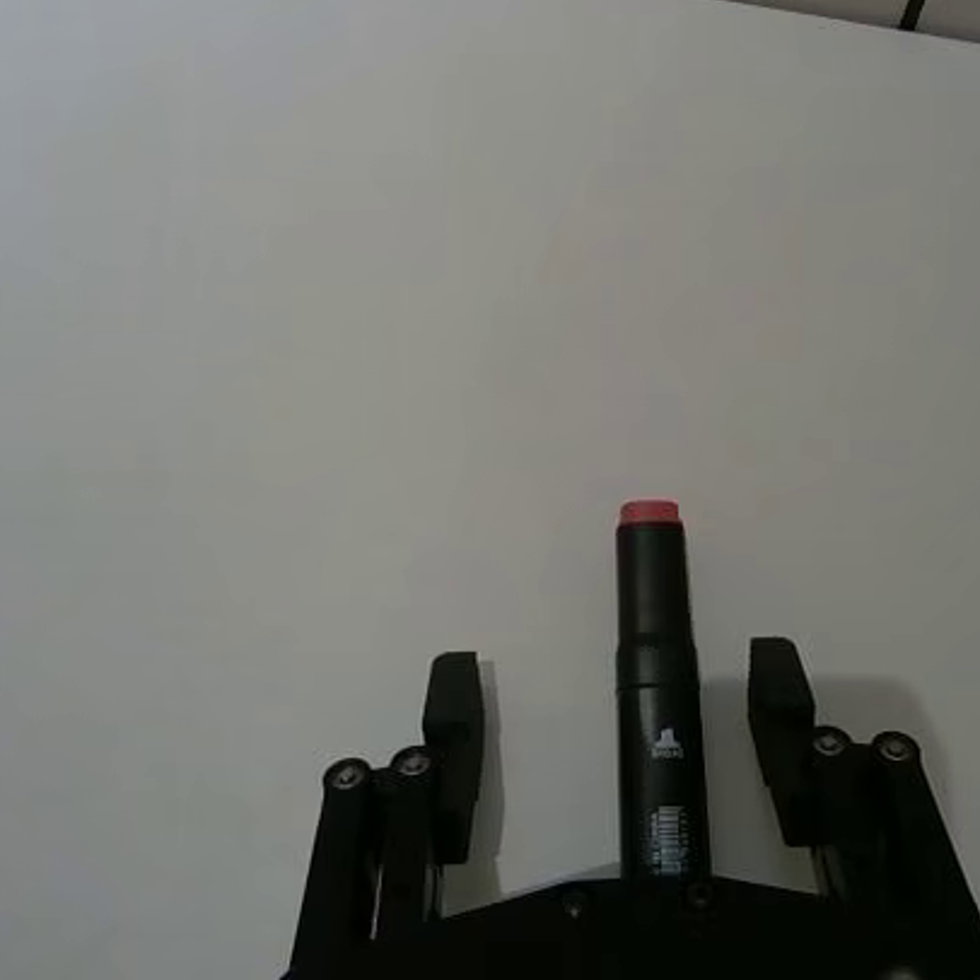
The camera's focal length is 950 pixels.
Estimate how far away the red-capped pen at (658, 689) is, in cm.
16.2
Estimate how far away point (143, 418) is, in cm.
22.0
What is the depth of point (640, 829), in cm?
15.5
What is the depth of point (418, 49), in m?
0.267
